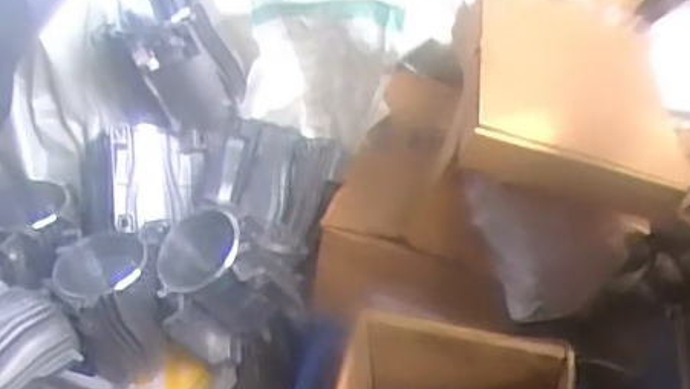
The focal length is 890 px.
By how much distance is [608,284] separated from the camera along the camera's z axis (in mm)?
800

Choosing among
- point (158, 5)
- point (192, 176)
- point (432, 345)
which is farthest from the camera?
point (192, 176)

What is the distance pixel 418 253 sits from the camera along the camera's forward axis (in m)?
0.911

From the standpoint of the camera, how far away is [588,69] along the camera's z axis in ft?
3.148

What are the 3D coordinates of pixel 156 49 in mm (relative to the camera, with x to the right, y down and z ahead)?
(-181, -139, 864)

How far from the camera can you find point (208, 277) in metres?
0.846

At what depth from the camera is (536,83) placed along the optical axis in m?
0.960

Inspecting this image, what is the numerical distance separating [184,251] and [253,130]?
0.467 ft

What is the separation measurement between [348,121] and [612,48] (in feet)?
0.969

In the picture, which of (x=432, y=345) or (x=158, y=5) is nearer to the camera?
(x=432, y=345)

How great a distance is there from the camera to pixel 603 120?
1002mm

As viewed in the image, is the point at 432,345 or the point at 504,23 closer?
the point at 432,345

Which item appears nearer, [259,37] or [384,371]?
[384,371]

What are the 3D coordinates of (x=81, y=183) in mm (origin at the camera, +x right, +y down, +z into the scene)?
(-269, -12, 920)

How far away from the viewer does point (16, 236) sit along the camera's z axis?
0.893 metres

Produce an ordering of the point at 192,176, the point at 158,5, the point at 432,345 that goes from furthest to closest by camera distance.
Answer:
the point at 192,176 > the point at 158,5 > the point at 432,345

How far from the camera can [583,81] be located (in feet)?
3.174

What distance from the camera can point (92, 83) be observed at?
927mm

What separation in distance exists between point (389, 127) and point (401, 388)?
0.347m

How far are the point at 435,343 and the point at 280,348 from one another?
0.776ft

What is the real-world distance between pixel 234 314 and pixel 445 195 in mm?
259

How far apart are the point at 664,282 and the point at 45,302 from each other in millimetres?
573

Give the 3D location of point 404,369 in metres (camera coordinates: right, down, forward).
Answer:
(0.054, 0.159, 0.809)
